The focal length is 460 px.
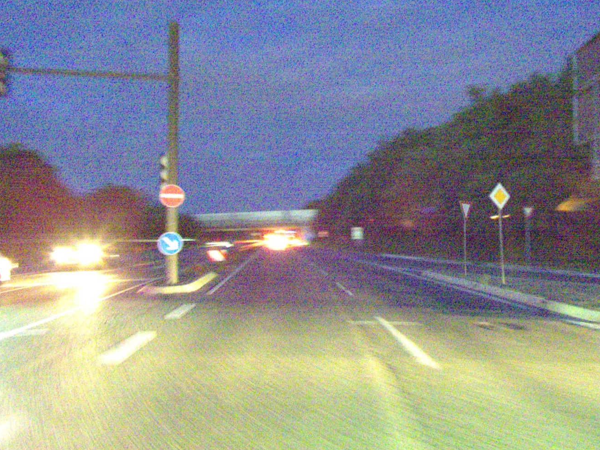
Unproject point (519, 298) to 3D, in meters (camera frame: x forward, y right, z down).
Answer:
(10.90, 5.46, 1.77)

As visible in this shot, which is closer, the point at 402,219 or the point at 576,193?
the point at 576,193

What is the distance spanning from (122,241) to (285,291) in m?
66.6

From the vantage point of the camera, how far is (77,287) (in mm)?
15237

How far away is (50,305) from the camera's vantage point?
1096 cm

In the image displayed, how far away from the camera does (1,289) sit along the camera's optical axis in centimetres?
1518

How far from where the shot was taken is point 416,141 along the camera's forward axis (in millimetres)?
73811

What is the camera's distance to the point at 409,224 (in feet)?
148

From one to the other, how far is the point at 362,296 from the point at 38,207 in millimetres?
43951

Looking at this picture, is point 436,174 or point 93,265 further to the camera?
point 436,174

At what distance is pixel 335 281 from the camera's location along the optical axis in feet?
52.7

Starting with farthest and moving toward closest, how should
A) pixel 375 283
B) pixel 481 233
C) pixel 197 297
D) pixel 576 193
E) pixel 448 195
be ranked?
pixel 448 195 > pixel 481 233 > pixel 576 193 > pixel 375 283 > pixel 197 297

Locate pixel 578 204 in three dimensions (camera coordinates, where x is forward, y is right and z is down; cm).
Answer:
(2420, 1564, -112)

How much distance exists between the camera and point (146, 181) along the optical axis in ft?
41.4

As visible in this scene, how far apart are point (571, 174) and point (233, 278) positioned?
22608mm

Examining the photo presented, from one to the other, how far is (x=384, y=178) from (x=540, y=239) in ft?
97.7

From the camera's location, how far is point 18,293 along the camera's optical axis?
14005mm

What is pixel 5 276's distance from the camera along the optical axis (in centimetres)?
1547

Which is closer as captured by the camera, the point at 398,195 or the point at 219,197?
the point at 219,197

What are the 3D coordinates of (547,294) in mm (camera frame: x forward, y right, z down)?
(10894, 6184, 1692)

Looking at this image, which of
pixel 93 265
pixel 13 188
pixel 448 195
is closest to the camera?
pixel 93 265

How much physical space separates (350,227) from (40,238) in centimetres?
4403

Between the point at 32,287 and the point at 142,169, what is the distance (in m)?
6.66
